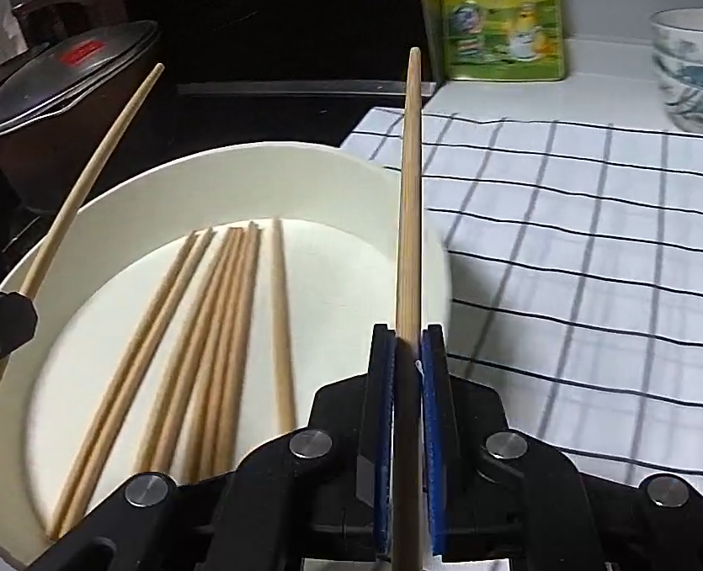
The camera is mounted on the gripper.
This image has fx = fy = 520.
Q: Is the distance from the camera to the surface at (543, 26) smaller than the distance from the camera to the surface at (492, 357)?
A: no
Q: Is the distance from the camera to the surface at (514, 204) smaller than the distance from the camera to the checked cloth seen at (696, 257)?
A: no
Q: Is the distance from the camera to the surface at (396, 114) smaller than the distance from the camera to the surface at (377, 204)?
A: no
Q: Is the distance from the camera to the surface at (642, 462) smaller than the distance from the camera to the surface at (371, 294)?
A: yes
Q: The surface at (543, 26) is how far from the checked cloth seen at (696, 257)? [centimeters] Number only.
A: 30
Q: What's the as-the-crow-flies distance from the surface at (492, 357) to the surface at (377, 204)? [centimeters] Number only.
A: 11
